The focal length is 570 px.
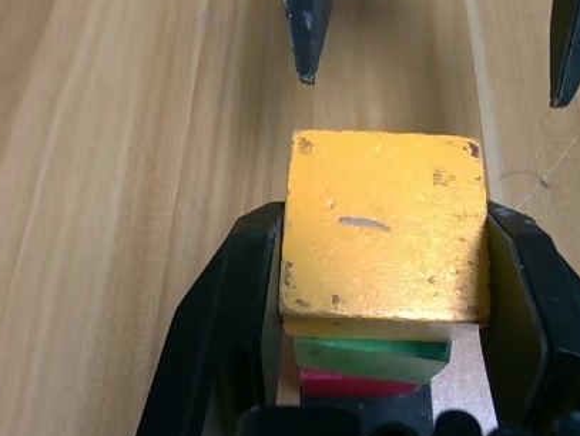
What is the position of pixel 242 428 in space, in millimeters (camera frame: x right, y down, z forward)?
(-5, 23, 63)

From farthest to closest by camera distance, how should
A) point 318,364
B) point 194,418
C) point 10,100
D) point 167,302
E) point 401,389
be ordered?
point 10,100 > point 167,302 > point 401,389 > point 318,364 > point 194,418

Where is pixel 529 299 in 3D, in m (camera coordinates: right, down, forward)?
(0.037, 0.013, 0.084)

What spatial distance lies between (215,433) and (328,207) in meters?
0.049

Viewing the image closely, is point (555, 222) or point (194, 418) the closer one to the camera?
point (194, 418)

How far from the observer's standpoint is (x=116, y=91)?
276 mm

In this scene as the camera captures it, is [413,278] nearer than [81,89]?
Yes

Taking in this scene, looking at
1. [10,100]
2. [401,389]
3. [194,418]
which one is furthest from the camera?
[10,100]

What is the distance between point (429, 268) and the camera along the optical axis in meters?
0.103

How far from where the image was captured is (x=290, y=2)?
16.3 cm

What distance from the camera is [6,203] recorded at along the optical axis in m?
0.252

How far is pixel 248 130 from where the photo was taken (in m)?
0.263

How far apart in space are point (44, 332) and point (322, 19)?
15.7 cm

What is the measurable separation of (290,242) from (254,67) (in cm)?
19.1

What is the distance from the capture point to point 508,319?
0.092 metres

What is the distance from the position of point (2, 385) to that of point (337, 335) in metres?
0.158

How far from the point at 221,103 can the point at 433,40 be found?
0.113m

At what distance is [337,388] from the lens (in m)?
0.192

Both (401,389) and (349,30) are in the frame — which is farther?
(349,30)

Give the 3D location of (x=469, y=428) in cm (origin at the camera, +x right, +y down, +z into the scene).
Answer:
(2.0, 2.3, 6.0)

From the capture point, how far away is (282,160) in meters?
0.255

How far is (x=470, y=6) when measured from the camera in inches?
11.44

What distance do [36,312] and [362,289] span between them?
0.562ft
